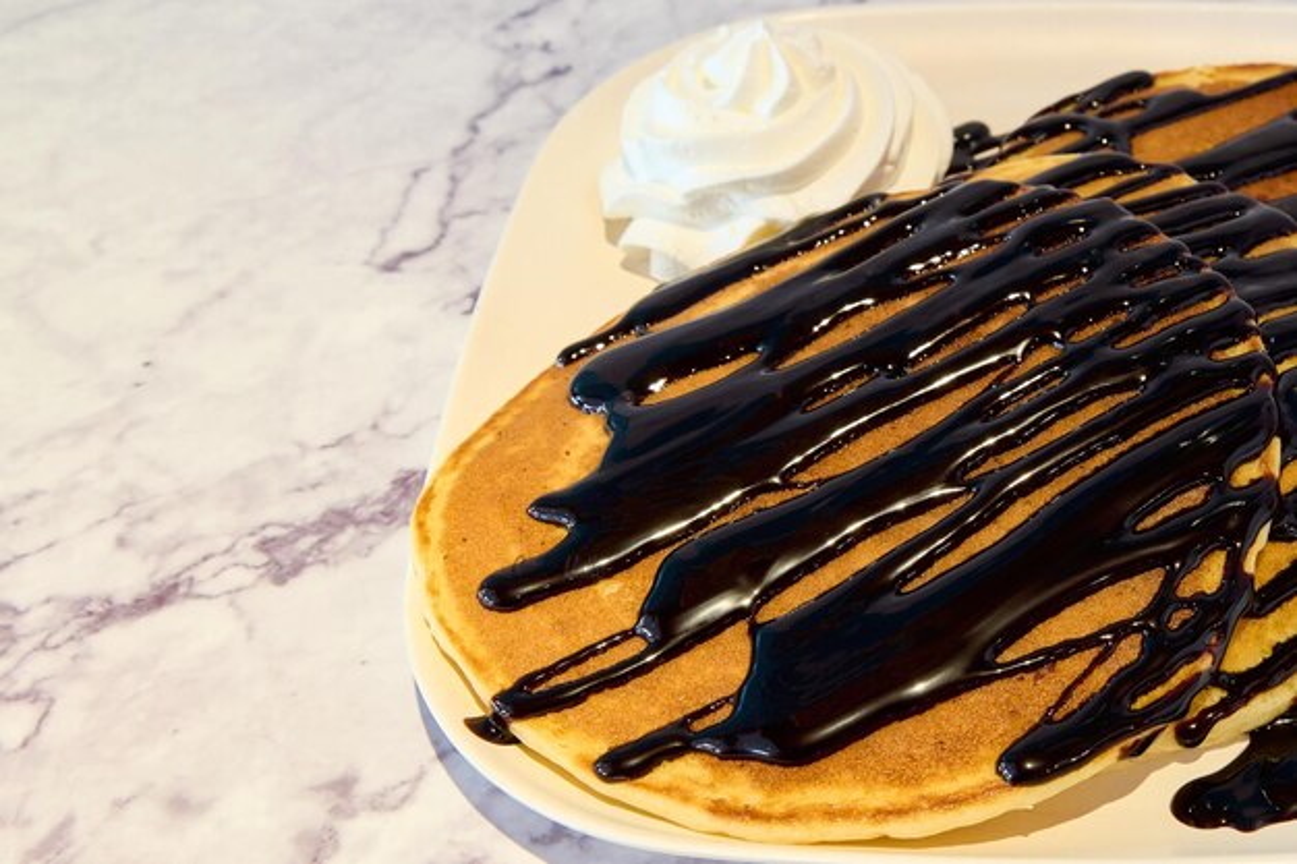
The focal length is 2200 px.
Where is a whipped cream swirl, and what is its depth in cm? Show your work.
Location: (765, 141)
Edges: (599, 191), (931, 92)
Size in pixels = sqrt((931 - 599)^2 + (191 - 92)^2) = 346 px
Real size ≈ 6.5 cm
Depth = focal length * real size / size in pixels = 2200 * 6.5 / 346 = 41.3 cm
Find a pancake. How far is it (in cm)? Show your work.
Location: (867, 523)
Edges: (444, 647), (1271, 398)
Size in pixels = sqrt((1271 - 444)^2 + (647 - 398)^2) = 864 px
Real size ≈ 12.8 cm
Depth = focal length * real size / size in pixels = 2200 * 12.8 / 864 = 32.6 cm
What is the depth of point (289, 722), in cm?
34.7
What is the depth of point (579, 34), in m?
0.515
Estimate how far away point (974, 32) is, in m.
0.445
